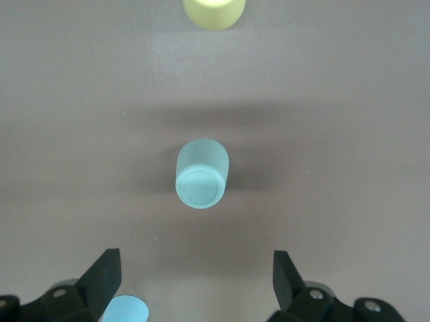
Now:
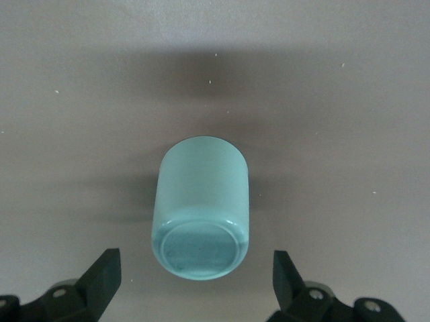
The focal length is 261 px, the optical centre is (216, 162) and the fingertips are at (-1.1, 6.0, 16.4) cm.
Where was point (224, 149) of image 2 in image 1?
[214, 144]
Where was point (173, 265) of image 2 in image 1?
[186, 197]
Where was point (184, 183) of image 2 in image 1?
[192, 158]
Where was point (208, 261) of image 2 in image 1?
[204, 195]
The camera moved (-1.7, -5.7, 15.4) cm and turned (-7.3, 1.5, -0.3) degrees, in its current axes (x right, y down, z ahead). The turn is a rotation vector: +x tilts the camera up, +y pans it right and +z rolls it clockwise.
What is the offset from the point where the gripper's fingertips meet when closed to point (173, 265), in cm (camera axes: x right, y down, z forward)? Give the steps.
Match in image 1: (186, 197)
Lens distortion: small
Corrected for the turn = (186, 197) rotated by (7.3, -1.5, 0.3) degrees = (179, 163)
Disparity in y = 163 - 265 = -102 px
Pixels from centre = 163 - 162 = 1 px
Depth = (focal length × move down - pixels from centre × move ahead) / disparity = (261 × (-5.7) - 1 × 15.4) / (-102) = (-1487.7 - 15.4) / (-102) = -1503.1 / (-102) = 14.7 cm
Right of the camera = (x - centre x) × depth / focal length = (173 - 216) × 14.7 / 261 = -2.4 cm
Down from the camera = (y - centre y) × depth / focal length = (265 - 162) × 14.7 / 261 = 5.8 cm
From the fingertips = (right, down, depth) - fingertips = (-2.4, 5.8, 14.7) - (-1.1, 6.0, 16.4) = (-1.3, -0.2, -1.7) cm
Between the fingers? yes
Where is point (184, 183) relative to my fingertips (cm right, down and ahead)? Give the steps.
Match in image 1: (192, 158)
Lens distortion: small
Corrected for the turn = (192, 158) rotated by (7.3, -1.5, 0.3) degrees = (185, 124)
Disparity in y = 124 - 183 = -59 px
Pixels from centre = 124 - 162 = -38 px
Depth = (focal length × move down - pixels from centre × move ahead) / disparity = (261 × (-5.7) - (-38) × 15.4) / (-59) = (-1487.7 - (-585.2)) / (-59) = -902.5 / (-59) = 15.3 cm
Right of the camera = (x - centre x) × depth / focal length = (184 - 216) × 15.3 / 261 = -1.9 cm
Down from the camera = (y - centre y) × depth / focal length = (183 - 162) × 15.3 / 261 = 1.2 cm
From the fingertips = (right, down, depth) - fingertips = (-1.9, 1.2, 15.3) - (-1.1, 6.0, 16.4) = (-0.8, -4.8, -1.1) cm
Between the fingers? no
